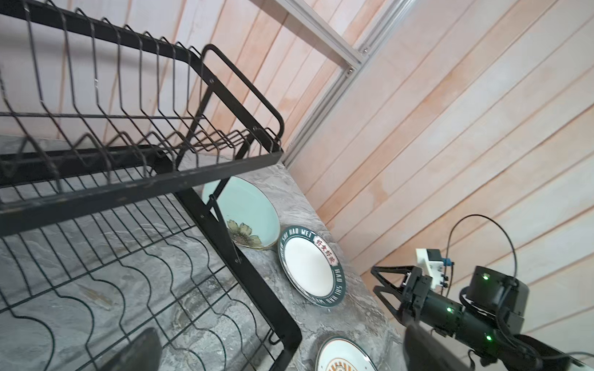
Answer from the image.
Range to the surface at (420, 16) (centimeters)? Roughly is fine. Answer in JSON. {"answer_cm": 68}
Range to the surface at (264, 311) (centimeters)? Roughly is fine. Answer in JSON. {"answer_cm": 40}
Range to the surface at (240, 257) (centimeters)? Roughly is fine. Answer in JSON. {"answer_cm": 40}
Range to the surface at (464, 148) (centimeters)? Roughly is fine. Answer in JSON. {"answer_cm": 63}
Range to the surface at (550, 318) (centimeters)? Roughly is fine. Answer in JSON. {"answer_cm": 54}
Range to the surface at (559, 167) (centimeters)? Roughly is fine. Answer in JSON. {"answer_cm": 54}
